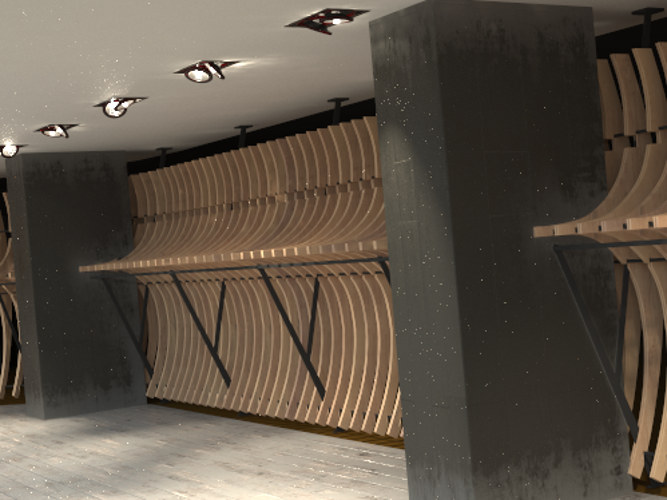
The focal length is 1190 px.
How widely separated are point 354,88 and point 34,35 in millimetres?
3539

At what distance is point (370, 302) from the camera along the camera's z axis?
372 inches

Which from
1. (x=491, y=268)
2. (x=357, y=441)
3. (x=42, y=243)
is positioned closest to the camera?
(x=491, y=268)

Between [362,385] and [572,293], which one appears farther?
[362,385]

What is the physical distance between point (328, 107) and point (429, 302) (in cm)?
459

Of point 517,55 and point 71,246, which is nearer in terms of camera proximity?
point 517,55

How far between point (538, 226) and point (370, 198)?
302 centimetres

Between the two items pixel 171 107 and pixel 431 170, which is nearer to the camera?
pixel 431 170

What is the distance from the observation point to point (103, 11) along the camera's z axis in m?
5.90

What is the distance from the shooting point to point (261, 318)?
11212 millimetres

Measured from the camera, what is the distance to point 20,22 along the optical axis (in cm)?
602

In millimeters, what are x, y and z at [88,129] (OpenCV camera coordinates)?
(-2184, -1089, 10894)

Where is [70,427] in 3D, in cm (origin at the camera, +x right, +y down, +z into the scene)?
(-255, 173, 1186)

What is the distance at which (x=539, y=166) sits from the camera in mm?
6402

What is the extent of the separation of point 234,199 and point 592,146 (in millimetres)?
5289

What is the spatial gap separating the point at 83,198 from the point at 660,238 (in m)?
7.98

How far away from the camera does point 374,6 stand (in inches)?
244

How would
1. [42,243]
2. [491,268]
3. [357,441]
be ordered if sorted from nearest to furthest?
[491,268], [357,441], [42,243]

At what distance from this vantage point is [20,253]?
12.9m

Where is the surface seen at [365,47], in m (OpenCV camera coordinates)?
(0.21, -1.28, 7.50)

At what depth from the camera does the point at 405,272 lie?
650 cm

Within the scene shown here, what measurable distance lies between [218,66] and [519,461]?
3.24m

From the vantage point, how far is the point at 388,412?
29.7 feet
